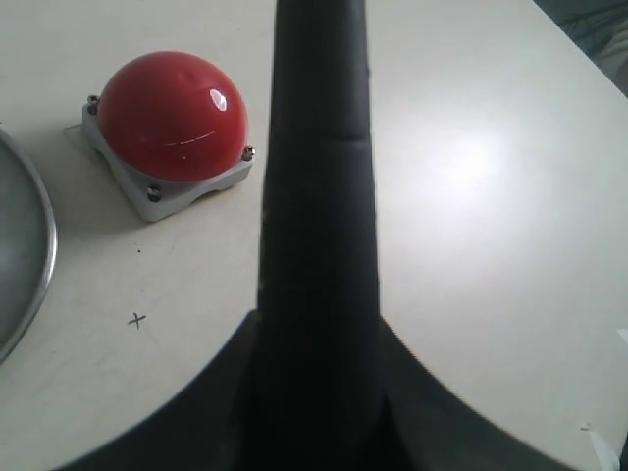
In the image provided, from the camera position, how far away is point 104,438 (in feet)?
0.813

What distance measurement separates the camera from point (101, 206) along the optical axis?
30.4 centimetres

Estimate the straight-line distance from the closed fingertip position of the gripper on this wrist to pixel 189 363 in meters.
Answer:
0.186

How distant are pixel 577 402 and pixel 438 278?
0.148 metres

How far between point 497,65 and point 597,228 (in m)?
0.223

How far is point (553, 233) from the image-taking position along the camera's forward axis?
48.3 centimetres

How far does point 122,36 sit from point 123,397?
26.4 centimetres

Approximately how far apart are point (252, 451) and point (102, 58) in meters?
0.358

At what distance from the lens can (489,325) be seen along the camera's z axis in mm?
390

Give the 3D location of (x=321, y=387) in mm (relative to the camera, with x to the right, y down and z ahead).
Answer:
(1, 26, 72)

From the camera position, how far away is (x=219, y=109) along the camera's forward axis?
0.290 meters

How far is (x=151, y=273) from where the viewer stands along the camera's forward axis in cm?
29.7

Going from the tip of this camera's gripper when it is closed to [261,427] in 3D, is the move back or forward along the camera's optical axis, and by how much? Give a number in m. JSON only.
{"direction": "back", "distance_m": 0.050}

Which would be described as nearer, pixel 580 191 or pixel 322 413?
pixel 322 413

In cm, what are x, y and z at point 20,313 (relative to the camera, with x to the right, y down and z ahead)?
(-14.9, 5.1, 24.9)

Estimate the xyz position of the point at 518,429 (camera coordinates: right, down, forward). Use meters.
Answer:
(0.150, 0.157, 0.355)

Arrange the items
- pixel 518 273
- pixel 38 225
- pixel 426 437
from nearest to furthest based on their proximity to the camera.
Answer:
pixel 426 437 → pixel 38 225 → pixel 518 273

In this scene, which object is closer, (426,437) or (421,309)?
(426,437)

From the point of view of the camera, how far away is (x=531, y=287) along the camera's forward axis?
431mm

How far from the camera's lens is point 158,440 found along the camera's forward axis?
6.3 centimetres

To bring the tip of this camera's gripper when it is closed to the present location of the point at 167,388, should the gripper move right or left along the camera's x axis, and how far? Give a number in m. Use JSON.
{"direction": "left", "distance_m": 0.082}

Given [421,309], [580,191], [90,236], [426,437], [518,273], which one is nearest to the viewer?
[426,437]

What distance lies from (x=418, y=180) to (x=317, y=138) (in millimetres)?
374

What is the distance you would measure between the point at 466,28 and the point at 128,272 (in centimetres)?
50.7

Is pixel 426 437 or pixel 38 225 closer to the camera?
pixel 426 437

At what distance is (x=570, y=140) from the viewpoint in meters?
0.579

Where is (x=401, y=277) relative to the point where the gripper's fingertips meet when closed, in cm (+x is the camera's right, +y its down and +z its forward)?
(6.8, 1.8, 25.6)
